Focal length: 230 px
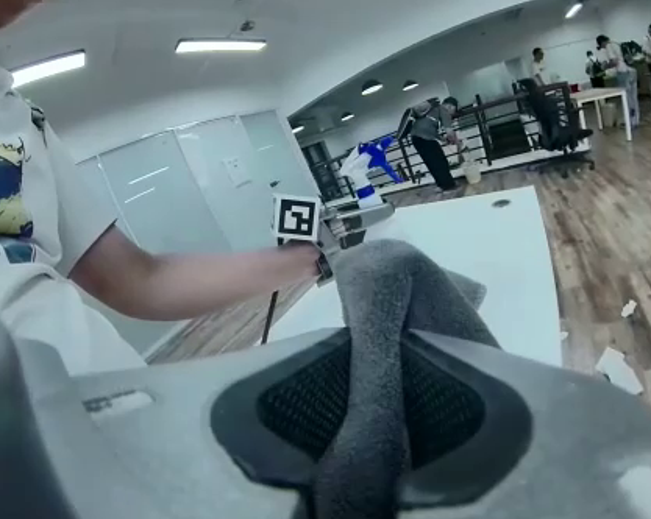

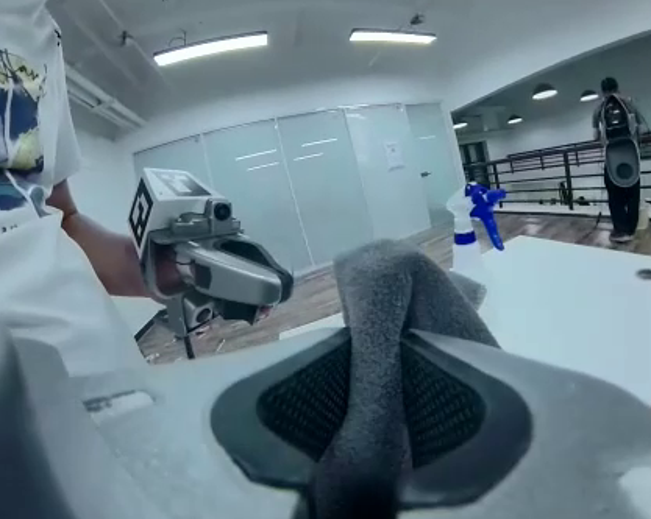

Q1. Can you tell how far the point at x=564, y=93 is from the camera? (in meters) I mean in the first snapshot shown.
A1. 1.45 m

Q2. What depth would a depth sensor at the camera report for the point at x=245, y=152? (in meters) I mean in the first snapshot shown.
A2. 3.55 m

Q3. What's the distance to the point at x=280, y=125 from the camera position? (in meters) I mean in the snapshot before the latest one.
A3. 4.00 m

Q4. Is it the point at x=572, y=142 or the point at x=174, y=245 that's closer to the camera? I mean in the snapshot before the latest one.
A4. the point at x=572, y=142

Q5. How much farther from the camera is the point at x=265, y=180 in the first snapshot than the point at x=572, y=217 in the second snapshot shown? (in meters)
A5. 1.78 m

